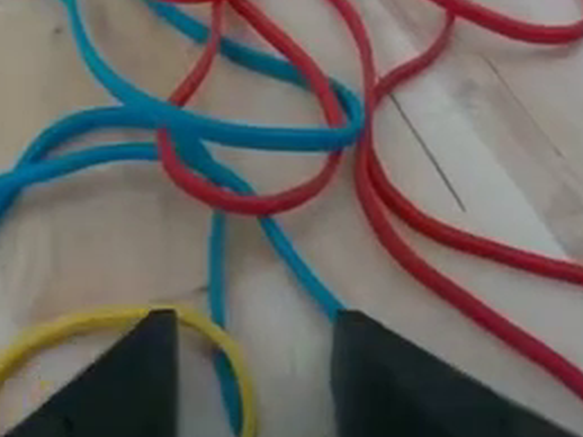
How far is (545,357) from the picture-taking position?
0.12 m

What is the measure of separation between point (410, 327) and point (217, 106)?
5.2 cm

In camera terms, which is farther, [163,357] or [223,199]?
[223,199]

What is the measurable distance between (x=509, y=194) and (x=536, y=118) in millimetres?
20

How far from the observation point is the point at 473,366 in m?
0.12

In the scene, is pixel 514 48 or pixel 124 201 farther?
pixel 514 48

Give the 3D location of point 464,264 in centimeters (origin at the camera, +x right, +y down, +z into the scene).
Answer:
(2.8, 0.8, 12.5)

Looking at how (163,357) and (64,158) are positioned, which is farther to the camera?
(64,158)

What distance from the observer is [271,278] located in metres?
0.12

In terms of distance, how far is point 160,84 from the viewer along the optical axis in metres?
0.14

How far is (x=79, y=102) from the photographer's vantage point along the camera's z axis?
0.428ft

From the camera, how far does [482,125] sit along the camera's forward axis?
14.2 cm

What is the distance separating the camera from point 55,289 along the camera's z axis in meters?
0.11

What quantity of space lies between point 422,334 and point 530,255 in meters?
0.02

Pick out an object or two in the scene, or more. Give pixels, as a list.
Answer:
- blue strand (217, 273)

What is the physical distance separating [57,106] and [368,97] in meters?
0.06

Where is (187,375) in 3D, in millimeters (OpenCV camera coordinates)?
(-16, 23, 106)

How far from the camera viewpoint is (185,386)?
0.346 ft
